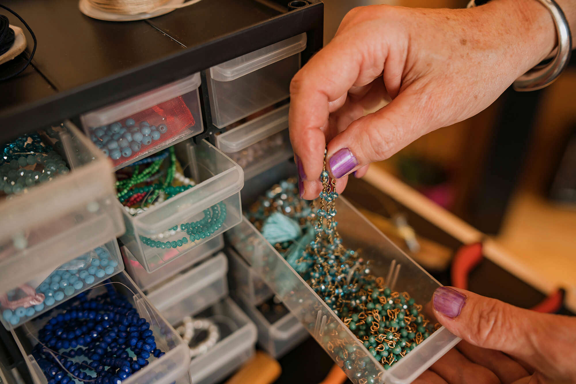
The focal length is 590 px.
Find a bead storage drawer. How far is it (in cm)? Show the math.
Pixel: (187, 209)
Edges: (137, 259), (234, 163)
Size in pixels = √((234 − 137)² + (259 − 163)²) = 136 px
Physical size ≈ 5.9 cm
Depth = focal length × physical size / size in pixels = 590 × 5.9 / 136 = 25.6 cm
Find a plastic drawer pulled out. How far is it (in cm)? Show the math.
Pixel: (325, 317)
Edges: (239, 225), (443, 353)
Size in pixels = √((443 − 239)² + (353 − 225)²) = 241 px
Physical size ≈ 11.6 cm
Depth = focal length × physical size / size in pixels = 590 × 11.6 / 241 = 28.4 cm
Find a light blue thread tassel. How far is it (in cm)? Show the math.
Pixel: (280, 229)
Edges: (262, 226), (301, 230)
Size in pixels = √((301 − 262)² + (230 − 226)²) = 39 px
Physical size ≈ 2.0 cm
Depth = focal length × physical size / size in pixels = 590 × 2.0 / 39 = 30.3 cm
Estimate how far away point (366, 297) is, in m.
0.288
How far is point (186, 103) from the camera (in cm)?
25.1
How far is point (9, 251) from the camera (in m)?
0.204
